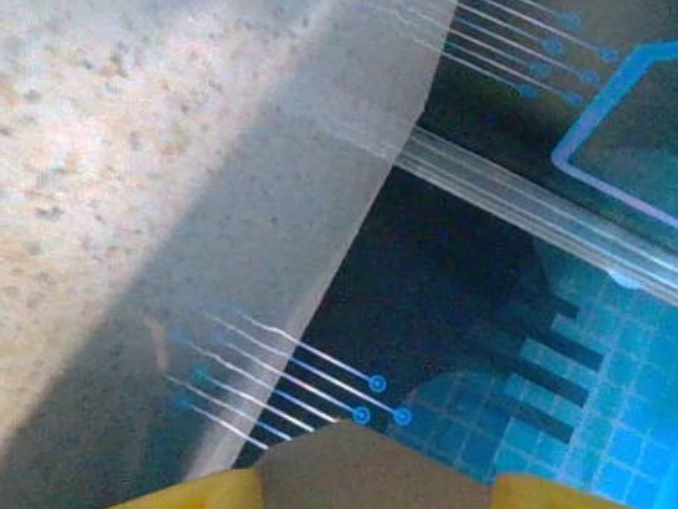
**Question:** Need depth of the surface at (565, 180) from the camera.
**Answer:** 73.4 cm

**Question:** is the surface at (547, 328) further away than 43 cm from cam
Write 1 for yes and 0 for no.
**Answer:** 1

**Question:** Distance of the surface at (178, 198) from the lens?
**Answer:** 17.6 cm

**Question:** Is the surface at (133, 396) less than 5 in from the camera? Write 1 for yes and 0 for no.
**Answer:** 0

